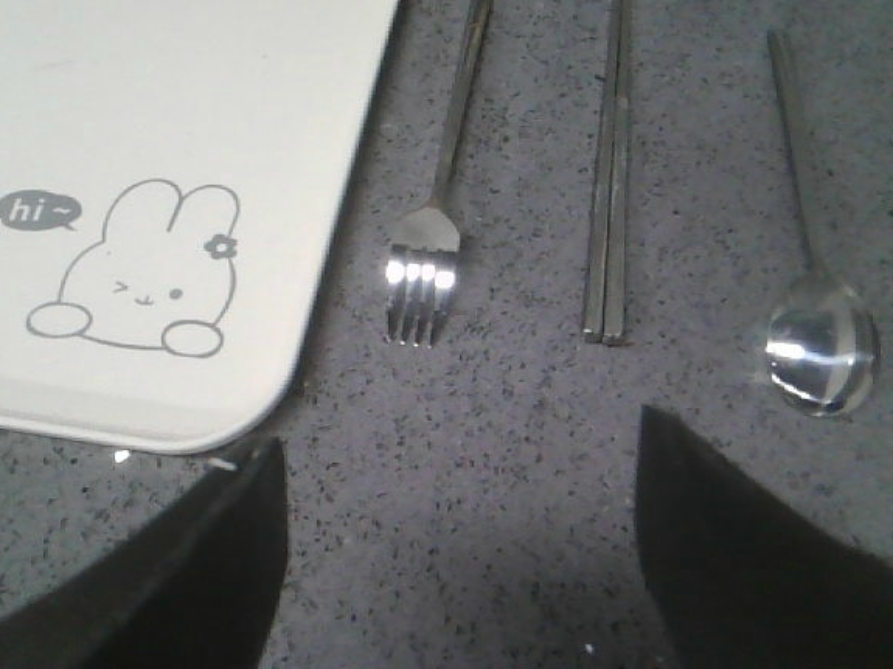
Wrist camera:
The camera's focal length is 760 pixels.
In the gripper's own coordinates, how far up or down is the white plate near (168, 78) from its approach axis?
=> up by 36 mm
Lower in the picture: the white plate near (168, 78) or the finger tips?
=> the finger tips
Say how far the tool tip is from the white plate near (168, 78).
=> 269 mm
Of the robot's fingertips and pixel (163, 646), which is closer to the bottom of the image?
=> pixel (163, 646)
